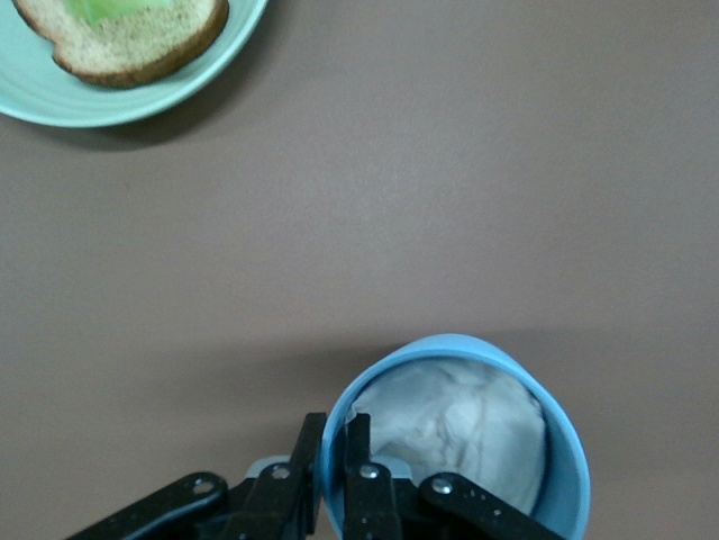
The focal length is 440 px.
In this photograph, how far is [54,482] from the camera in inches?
9.37

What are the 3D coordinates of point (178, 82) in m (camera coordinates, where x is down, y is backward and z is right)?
(-0.099, -0.223, -0.095)

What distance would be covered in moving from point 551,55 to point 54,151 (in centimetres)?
27.1

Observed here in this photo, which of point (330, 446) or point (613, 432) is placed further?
point (613, 432)

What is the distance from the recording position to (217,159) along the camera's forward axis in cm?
23.2

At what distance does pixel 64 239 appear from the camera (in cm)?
23.5

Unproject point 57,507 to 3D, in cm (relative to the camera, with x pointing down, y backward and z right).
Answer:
(12.8, -23.8, -16.8)

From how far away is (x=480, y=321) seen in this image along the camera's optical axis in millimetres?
232

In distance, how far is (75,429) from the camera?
0.237 metres

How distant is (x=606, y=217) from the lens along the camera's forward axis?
0.753ft

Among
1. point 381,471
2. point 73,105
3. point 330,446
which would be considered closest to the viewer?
point 381,471

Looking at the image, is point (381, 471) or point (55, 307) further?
point (55, 307)

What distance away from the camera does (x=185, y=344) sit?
0.235 metres

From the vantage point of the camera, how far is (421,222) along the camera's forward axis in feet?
0.759

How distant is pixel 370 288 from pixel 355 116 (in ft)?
0.301

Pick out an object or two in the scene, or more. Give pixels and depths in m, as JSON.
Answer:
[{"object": "green plate", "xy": [34, 104], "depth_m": 0.218}]

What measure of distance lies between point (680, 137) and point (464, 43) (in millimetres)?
124

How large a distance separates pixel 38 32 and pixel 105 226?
0.319 ft
